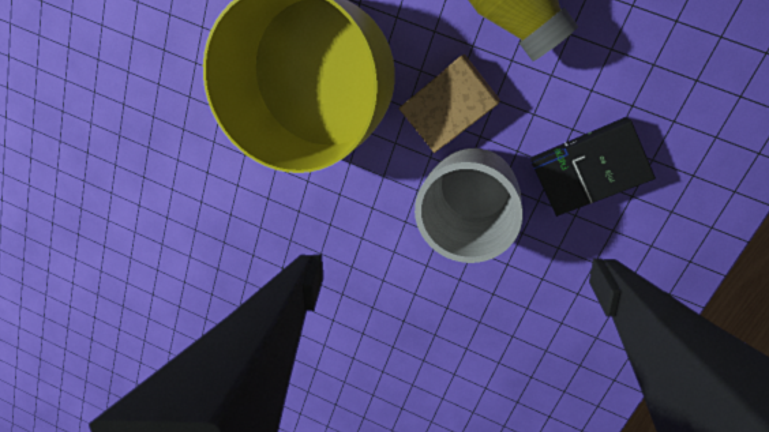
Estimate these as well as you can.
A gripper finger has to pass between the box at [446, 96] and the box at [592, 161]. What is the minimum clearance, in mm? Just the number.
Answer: 42
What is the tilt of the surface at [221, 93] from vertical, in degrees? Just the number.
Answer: 1
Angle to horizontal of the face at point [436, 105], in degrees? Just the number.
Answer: 0
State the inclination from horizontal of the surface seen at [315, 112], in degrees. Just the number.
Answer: 0
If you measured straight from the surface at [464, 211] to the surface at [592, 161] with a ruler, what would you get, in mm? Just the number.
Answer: 88
